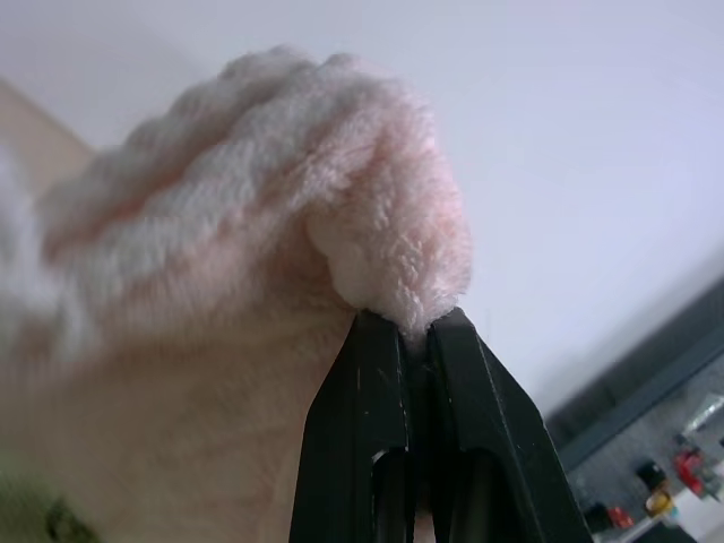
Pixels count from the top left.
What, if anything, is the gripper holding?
A fluffy pale pink cloth.

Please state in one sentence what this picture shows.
A black two-fingered gripper pinches a soft, pale pink cloth above a white surface.

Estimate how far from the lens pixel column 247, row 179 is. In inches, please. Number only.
3.3

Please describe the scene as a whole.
In the foreground, the dark jaws of a gripper grasp a fluffy, light pink fabric that spreads across the left side of the view. Behind it lies a plain, pale surface. At the lower right, beyond a dark grey edge, there is a blurry group of small items in red, yellow, black and white.

